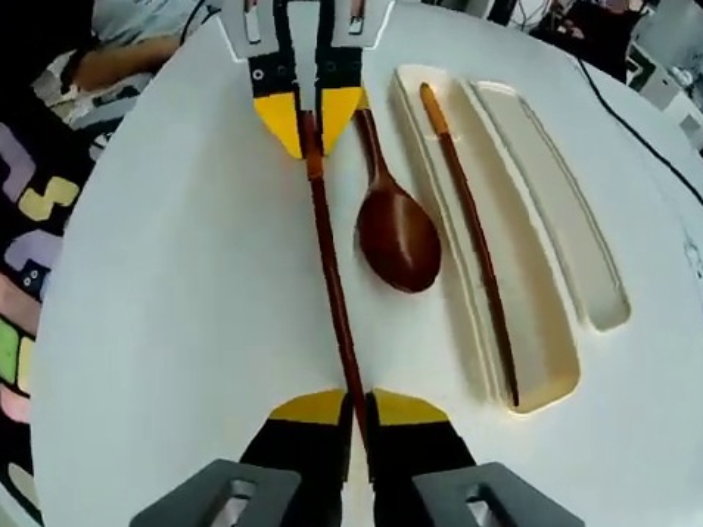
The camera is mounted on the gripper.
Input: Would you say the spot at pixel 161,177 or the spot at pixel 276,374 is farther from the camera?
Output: The spot at pixel 161,177
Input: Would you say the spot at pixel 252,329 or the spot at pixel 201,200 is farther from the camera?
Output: The spot at pixel 201,200
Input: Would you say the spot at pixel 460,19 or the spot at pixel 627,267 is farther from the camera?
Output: The spot at pixel 460,19
